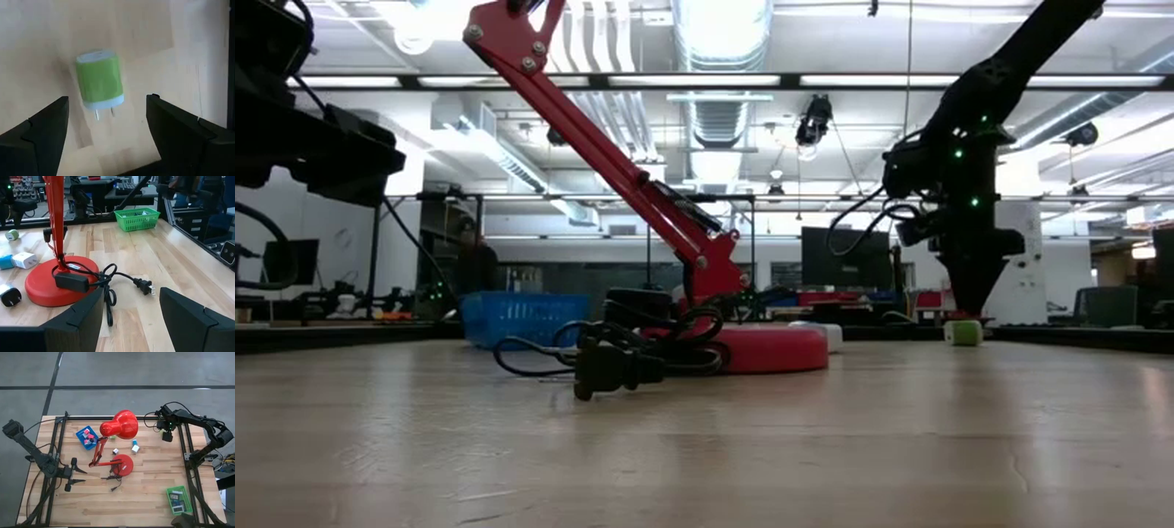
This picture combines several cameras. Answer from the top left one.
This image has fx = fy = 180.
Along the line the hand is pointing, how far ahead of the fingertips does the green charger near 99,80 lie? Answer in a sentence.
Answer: For the fingertips to be even with the green charger near 99,80, the arm must advance 2.3cm.
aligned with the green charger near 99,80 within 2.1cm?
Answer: yes
